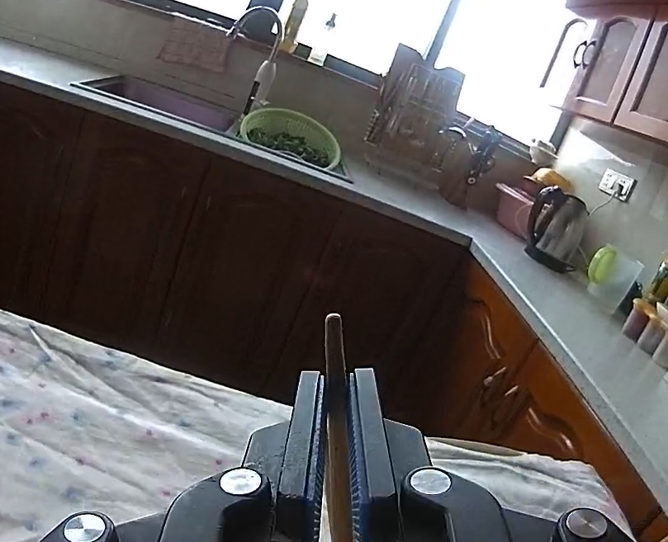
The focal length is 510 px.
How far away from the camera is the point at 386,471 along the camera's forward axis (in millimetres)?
83

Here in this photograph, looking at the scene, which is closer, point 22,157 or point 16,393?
point 16,393

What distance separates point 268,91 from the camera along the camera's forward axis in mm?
1569

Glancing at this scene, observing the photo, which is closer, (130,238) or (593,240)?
(130,238)

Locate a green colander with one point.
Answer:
[291,129]

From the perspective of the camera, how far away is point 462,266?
1.329m

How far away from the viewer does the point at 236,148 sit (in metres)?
1.200

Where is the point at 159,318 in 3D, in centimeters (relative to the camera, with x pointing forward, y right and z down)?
(137.1, -48.8, 13.6)

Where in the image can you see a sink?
(165, 96)

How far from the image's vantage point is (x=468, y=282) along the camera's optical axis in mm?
1274

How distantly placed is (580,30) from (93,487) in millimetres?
1902

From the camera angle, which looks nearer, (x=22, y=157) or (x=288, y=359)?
(x=22, y=157)

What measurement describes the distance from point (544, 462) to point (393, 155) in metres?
1.224

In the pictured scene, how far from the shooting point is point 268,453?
91 millimetres

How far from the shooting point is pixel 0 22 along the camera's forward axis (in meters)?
1.460

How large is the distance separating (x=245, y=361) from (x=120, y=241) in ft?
1.613

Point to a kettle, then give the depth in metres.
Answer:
(557, 224), 1.408 metres

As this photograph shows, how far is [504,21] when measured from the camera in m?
1.811

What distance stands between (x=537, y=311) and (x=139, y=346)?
1.077m

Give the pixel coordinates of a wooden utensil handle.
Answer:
(334, 439)

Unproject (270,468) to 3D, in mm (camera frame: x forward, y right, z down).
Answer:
(86, -11, 35)
